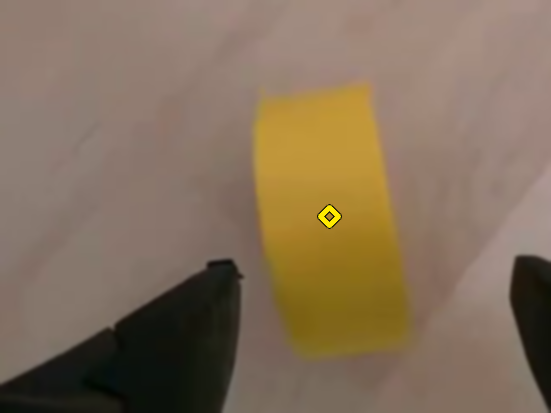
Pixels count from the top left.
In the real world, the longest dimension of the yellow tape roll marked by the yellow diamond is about 5.6 centimetres.
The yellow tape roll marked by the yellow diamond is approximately 2.4 centimetres in width.
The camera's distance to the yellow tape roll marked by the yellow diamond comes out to 10.1 centimetres.
